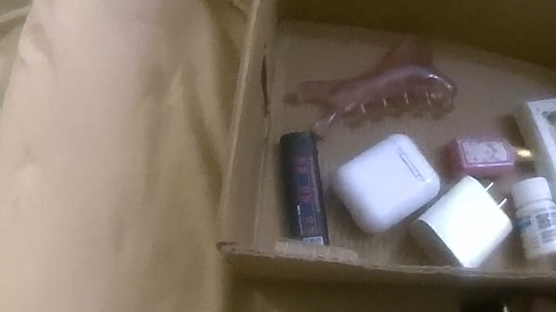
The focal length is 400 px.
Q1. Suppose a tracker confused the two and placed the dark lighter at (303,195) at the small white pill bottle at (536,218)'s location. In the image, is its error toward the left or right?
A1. right

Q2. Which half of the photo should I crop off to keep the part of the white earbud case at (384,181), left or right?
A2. left

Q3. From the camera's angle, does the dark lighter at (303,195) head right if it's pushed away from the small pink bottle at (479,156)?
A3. no

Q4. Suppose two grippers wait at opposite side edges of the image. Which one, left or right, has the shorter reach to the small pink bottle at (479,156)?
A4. right

